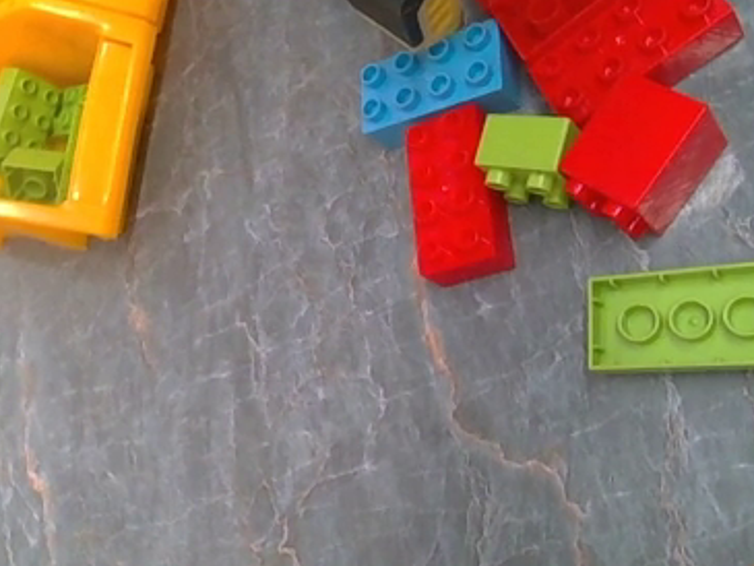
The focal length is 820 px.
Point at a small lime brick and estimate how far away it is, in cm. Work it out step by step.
Location: (523, 153)
Edges: (518, 203), (529, 115)
Size in the image = √((529 - 518)² + (203 - 115)²) = 89 px
Actual size ≈ 3.3 cm
Depth = focal length × actual size / size in the image = 820 × 3.3 / 89 = 30.4 cm
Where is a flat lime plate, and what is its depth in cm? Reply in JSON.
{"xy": [699, 312], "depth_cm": 25.6}
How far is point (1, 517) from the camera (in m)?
0.469
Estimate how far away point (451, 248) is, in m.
0.305
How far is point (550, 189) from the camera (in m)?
0.284
